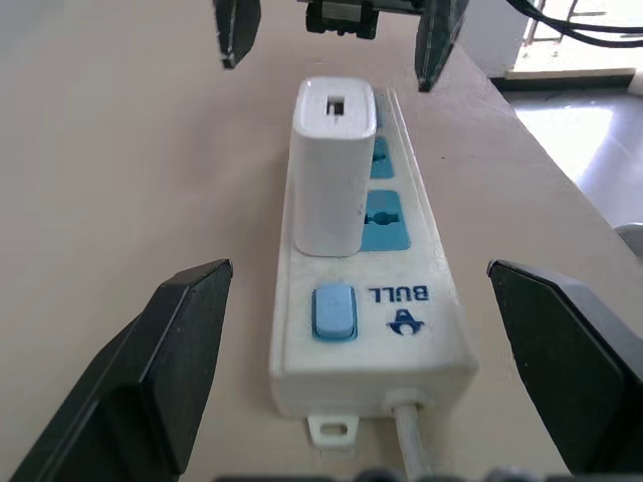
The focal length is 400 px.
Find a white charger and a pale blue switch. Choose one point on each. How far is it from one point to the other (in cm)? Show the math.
White charger: at (334, 171), depth ~ 10.4 cm
Pale blue switch: at (334, 310), depth ~ 11.0 cm
Gap across the image ~ 3.8 cm
Depth gap = 11.0 - 10.4 = 0.6 cm
Distance = sqrt(gap across the image**2 + depth gap**2) = sqrt(3.8**2 + 0.6**2) = 3.8 cm
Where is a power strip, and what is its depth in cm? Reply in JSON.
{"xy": [421, 312], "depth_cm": 11.3}
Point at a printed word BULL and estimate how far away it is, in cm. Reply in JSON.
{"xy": [400, 295], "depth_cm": 11.7}
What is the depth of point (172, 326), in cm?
6.8
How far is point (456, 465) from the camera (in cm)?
11.9
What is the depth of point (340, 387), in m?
0.107
